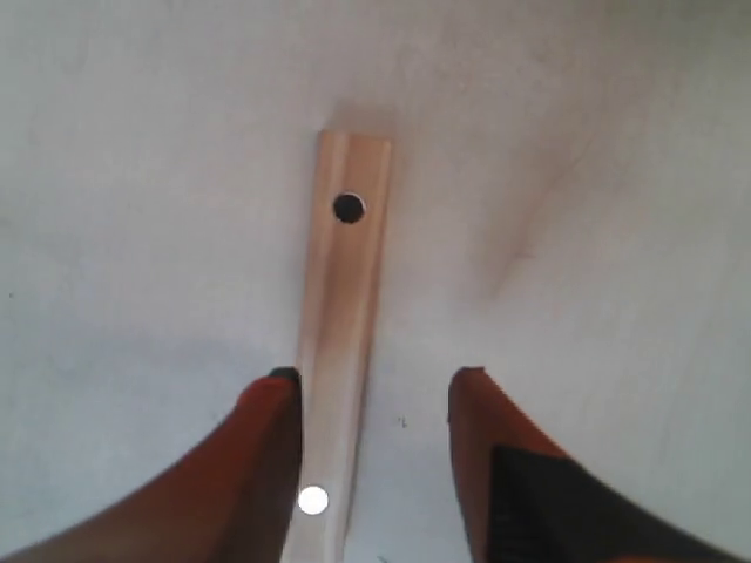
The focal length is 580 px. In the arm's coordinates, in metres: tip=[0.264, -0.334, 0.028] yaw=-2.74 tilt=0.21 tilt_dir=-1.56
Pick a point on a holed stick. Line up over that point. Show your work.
Holed stick: pixel (346, 283)
Going straight down, the gripper lands at: (370, 356)
Offset right in the picture ~ -0.005 m
Offset up in the picture ~ 0.021 m
Picture right, in the arm's axes = (cos(yaw), sin(yaw)) = (cos(-2.74), sin(-2.74)) = (-0.920, -0.391)
Picture up, in the arm's axes = (-sin(yaw), cos(yaw)) = (0.391, -0.920)
Move = offset right * picture right + offset up * picture up = -0.005 * (-0.920, -0.391) + 0.021 * (0.391, -0.920) = (0.013, -0.017) m
New position = tip + move = (0.264, -0.334) + (0.013, -0.017) = (0.277, -0.351) m
Length of the move = sqrt(0.013**2 + (-0.017)**2) = 0.021 m
Already lined up (within 0.02 m)? 0.021 >= 0.02, so no
